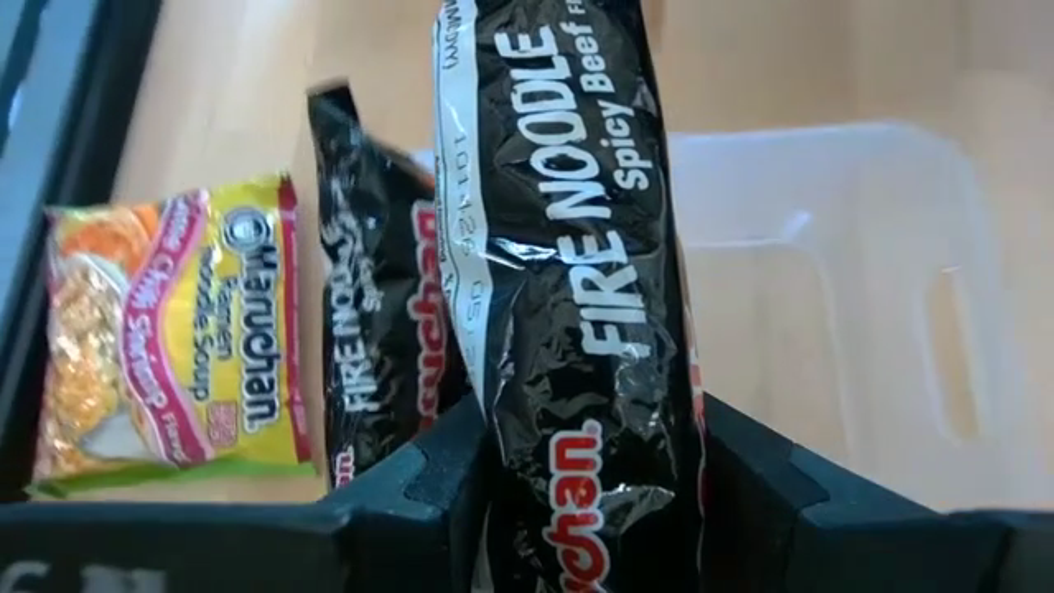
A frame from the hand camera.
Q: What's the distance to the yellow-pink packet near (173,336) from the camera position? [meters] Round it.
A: About 0.22 meters.
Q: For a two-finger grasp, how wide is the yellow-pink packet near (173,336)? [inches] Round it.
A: About 4 inches.
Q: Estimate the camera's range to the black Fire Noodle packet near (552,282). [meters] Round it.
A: About 0.07 meters.
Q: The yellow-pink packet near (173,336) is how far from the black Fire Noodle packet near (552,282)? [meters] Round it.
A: About 0.21 meters.
